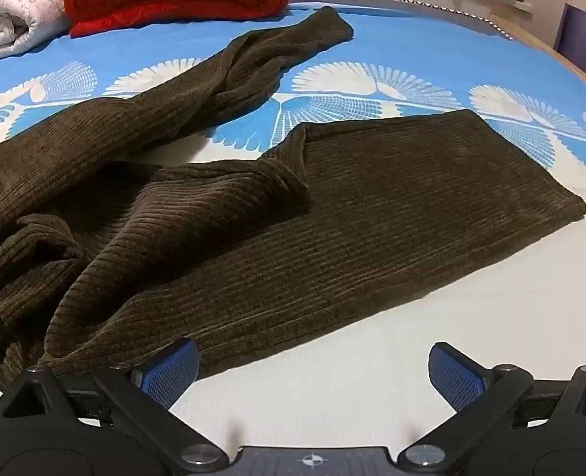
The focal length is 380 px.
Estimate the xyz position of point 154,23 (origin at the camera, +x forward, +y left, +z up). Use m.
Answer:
(0.811, 0.358, 0.548)

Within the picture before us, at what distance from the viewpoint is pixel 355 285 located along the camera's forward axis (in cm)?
28.9

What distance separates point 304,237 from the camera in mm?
320

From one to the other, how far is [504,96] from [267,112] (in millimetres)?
466

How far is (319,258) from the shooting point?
1.008ft

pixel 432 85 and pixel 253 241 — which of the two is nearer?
pixel 253 241

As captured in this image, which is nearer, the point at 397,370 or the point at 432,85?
the point at 397,370

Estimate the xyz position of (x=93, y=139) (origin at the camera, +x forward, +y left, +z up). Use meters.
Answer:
(0.327, 0.195, 0.097)

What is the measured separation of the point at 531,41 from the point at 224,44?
1.014 meters

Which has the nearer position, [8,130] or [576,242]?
[576,242]

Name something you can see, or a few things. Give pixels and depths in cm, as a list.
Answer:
- pants [318, 230]: 32.8 cm

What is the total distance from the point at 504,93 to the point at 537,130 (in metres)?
0.138

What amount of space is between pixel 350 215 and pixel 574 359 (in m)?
0.244

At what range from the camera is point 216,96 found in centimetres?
46.9

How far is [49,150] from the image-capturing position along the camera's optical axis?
318 millimetres

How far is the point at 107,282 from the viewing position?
252 mm

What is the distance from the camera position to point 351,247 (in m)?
0.317

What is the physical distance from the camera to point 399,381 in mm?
243
